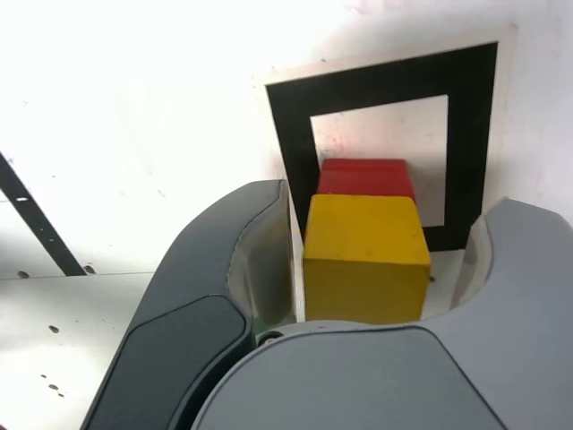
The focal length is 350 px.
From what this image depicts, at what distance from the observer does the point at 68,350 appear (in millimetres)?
331

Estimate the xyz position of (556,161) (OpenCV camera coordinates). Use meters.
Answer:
(0.127, -0.025, 0.161)

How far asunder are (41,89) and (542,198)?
0.263m

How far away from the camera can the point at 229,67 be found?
16.1cm

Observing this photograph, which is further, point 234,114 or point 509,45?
point 234,114

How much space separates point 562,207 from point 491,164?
4.5cm

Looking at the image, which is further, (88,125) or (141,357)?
(88,125)

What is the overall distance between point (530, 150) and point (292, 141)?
0.111 m

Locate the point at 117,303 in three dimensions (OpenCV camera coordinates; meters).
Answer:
(-0.132, 0.069, 0.275)

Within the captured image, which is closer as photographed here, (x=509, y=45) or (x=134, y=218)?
(x=509, y=45)

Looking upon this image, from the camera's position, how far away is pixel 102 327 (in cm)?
29.9

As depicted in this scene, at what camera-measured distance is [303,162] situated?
0.182 meters

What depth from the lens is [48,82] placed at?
179 mm

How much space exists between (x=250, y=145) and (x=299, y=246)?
6.9cm

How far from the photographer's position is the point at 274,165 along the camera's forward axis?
185 mm

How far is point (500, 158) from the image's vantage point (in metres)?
0.164

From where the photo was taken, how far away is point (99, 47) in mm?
165

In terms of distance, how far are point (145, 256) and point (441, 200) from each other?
7.51 inches

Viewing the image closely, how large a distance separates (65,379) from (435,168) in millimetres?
411

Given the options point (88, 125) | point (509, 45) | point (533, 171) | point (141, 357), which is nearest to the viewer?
point (141, 357)

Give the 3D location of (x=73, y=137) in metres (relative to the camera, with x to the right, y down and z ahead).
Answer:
(-0.118, -0.044, 0.196)

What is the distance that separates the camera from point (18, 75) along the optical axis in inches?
7.08

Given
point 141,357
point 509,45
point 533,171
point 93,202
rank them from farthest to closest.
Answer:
point 93,202
point 533,171
point 509,45
point 141,357
